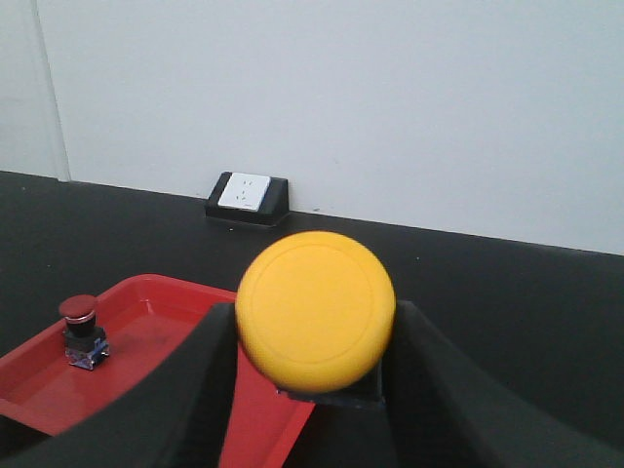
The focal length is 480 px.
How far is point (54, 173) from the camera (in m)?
1.183
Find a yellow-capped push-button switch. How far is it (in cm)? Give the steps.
Pixel: (315, 301)
Endpoints: (303, 233), (329, 390)
Size in the image = √((329 − 303)² + (390 − 233)²) = 159 px
Actual size ≈ 3.8 cm
Depth = focal length × actual size / size in the image = 480 × 3.8 / 159 = 11.5 cm
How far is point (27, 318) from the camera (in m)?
0.639
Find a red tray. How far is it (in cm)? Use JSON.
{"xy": [148, 312], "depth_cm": 64.6}
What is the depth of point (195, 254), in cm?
80.6
